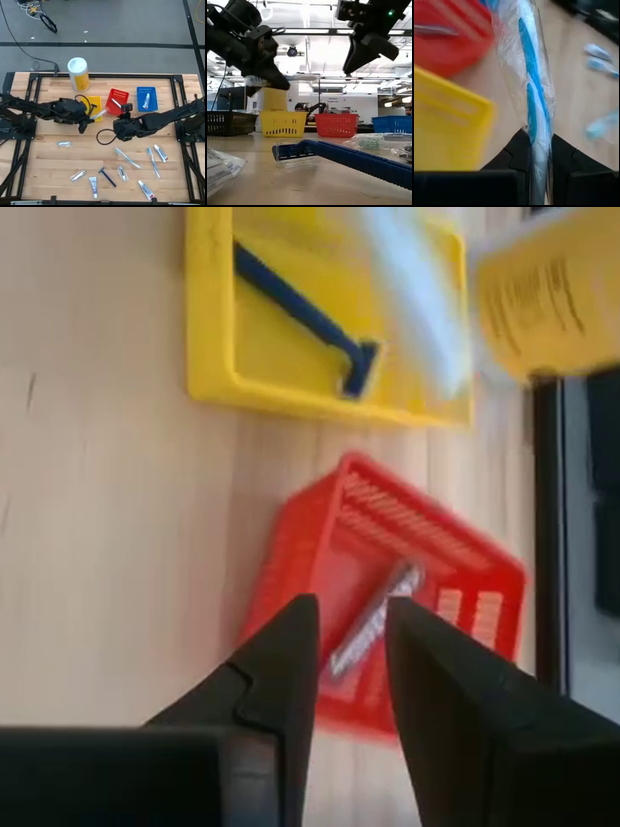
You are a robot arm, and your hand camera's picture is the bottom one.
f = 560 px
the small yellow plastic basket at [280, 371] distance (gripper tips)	20.1 centimetres.
